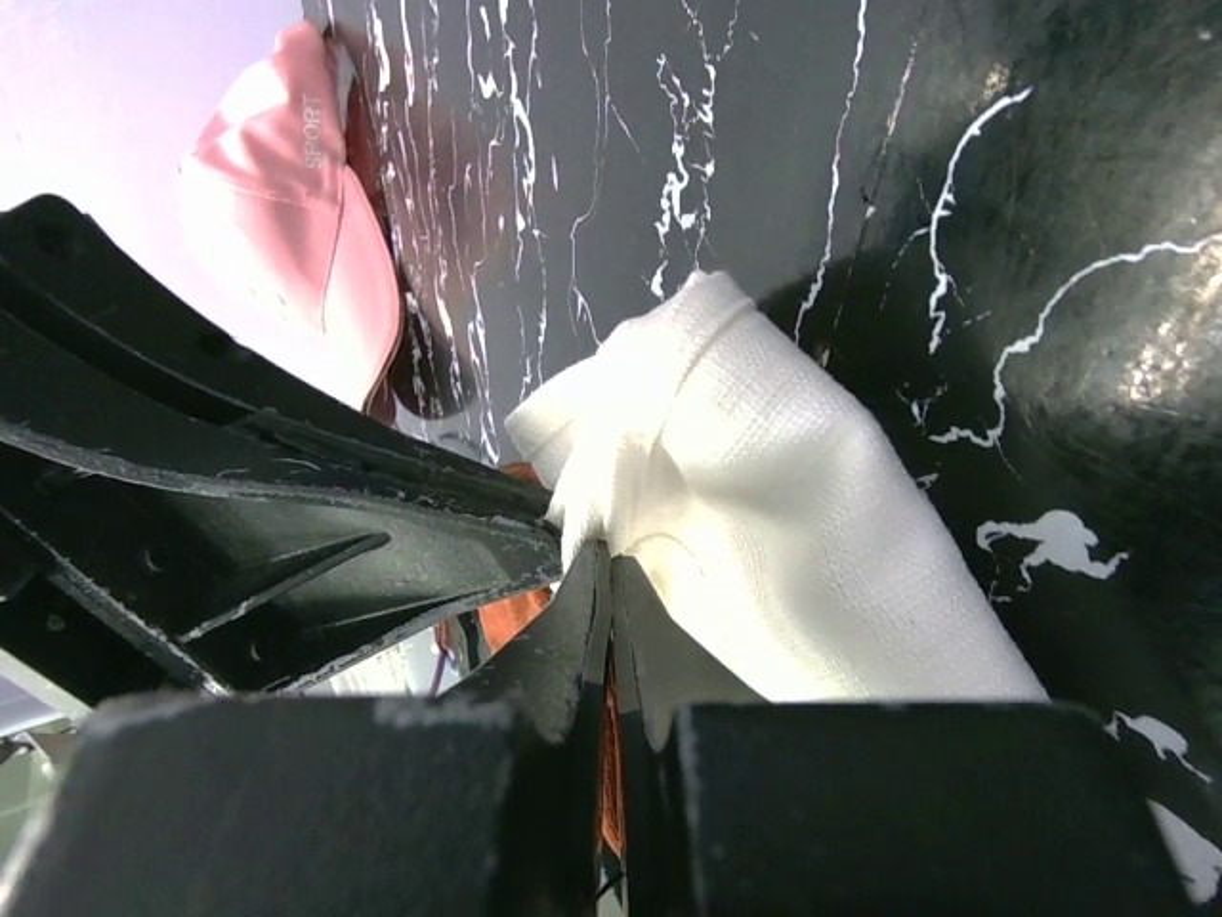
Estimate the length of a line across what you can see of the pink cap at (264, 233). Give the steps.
Actual span ≈ 12.2 cm
Edge pixels: (200, 253), (369, 203)
Apparent span = √((369 − 200)² + (253 − 203)²) = 176 px
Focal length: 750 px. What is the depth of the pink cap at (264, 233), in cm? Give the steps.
Depth = focal length × actual span ÷ apparent span = 750 × 12.2 ÷ 176 = 52.0 cm
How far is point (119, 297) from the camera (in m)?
0.141
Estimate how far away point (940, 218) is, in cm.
11.7
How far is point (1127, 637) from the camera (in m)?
0.106
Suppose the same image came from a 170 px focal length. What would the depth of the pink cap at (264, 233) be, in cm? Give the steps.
Depth = focal length × actual span ÷ apparent span = 170 × 12.2 ÷ 176 = 11.8 cm
